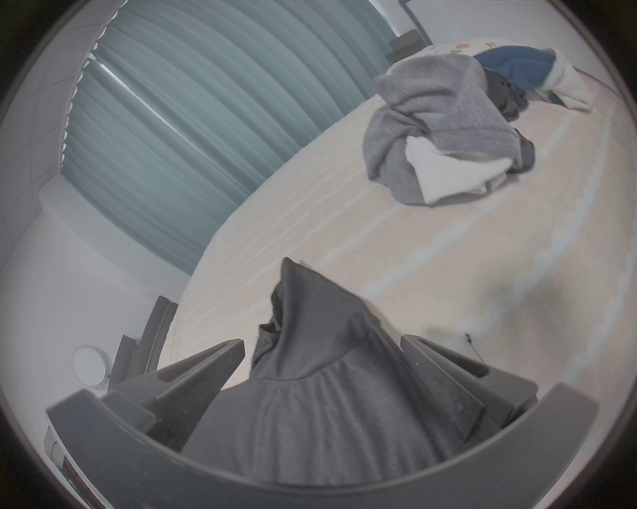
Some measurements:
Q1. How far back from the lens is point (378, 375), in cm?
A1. 10.8 centimeters

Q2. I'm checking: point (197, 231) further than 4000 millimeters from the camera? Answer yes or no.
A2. No

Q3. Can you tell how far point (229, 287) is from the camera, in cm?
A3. 42.0 centimeters

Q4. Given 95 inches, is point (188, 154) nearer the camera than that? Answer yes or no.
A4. Yes

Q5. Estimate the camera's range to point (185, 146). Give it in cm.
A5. 102.9 centimeters

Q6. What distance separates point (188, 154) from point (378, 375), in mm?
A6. 1731 millimeters

